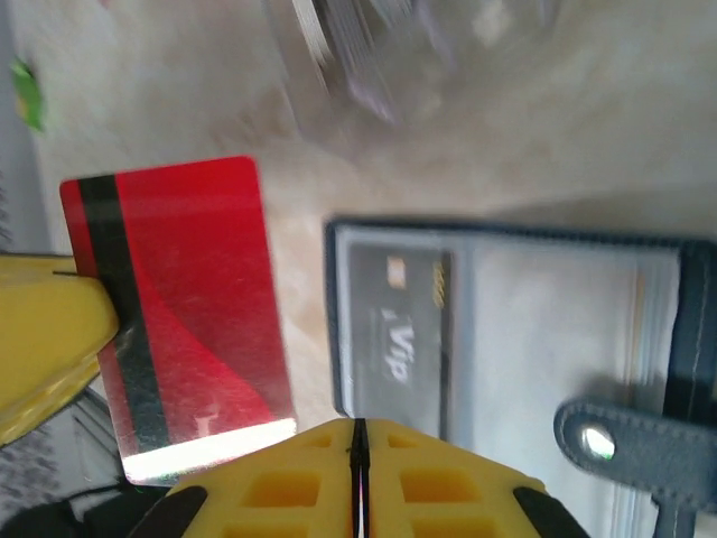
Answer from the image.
- the black VIP card at (401, 336) depth (from camera): 18.5 cm
- the red credit card at (179, 303) z-depth: 10.8 cm
- point (25, 127) depth from viewpoint: 61.2 cm
